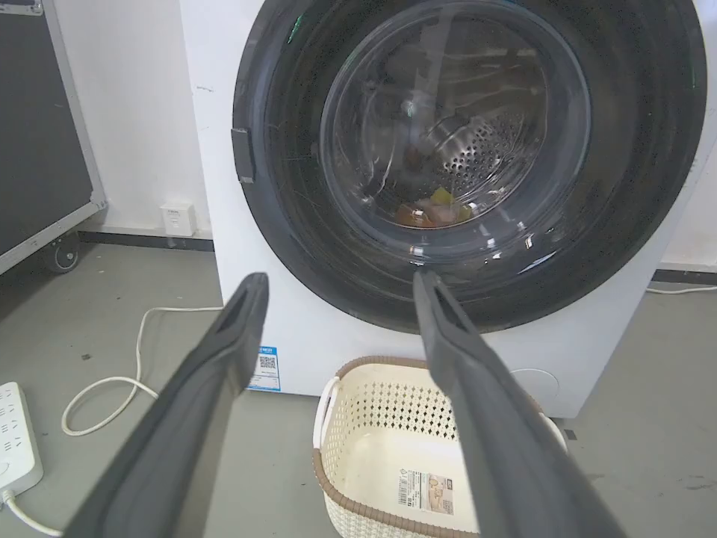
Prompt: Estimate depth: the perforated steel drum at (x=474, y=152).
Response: about 467mm

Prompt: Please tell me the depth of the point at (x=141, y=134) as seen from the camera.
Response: about 1016mm

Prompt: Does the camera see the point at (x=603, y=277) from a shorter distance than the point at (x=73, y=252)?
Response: yep

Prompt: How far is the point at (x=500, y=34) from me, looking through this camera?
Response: about 380mm

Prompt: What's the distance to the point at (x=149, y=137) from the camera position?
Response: about 1019mm

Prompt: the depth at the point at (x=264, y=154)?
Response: about 420mm

